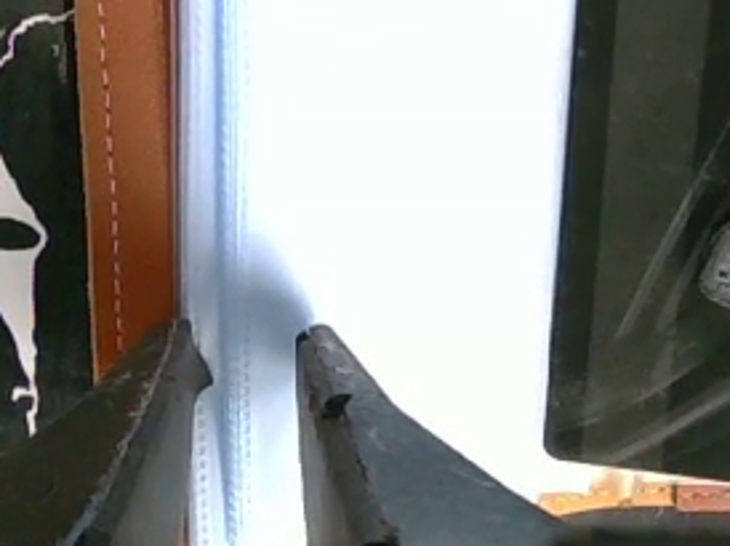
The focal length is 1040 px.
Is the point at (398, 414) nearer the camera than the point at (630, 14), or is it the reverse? The point at (398, 414)
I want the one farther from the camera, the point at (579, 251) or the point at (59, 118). The point at (579, 251)
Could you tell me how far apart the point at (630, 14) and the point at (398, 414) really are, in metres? 0.079 meters
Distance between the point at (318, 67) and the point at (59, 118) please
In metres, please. 0.036 meters
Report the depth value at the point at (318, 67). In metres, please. 0.142 meters
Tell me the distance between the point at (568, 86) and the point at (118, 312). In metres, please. 0.075 meters
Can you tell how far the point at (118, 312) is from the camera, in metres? 0.147 meters
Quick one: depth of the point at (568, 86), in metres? 0.158 meters
